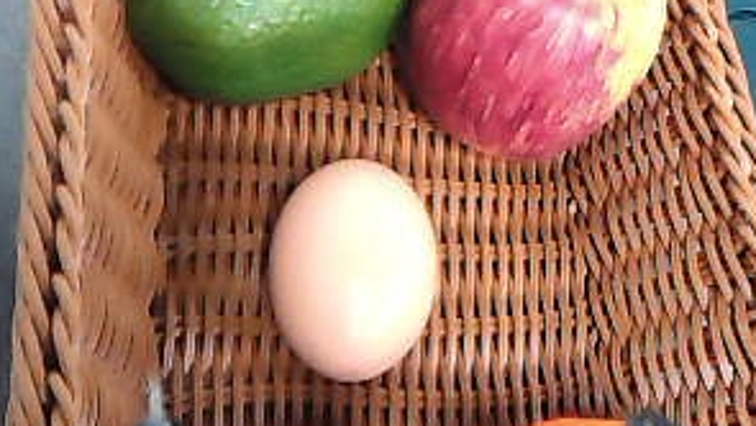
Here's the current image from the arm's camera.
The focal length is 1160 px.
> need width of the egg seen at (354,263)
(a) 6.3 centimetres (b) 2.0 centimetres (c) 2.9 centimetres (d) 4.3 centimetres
d
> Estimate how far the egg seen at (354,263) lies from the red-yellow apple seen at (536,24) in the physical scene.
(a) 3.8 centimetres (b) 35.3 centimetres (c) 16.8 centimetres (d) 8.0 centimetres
d
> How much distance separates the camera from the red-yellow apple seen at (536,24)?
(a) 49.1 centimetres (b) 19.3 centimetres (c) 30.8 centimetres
c
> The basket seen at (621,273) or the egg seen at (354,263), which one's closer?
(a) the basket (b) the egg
b
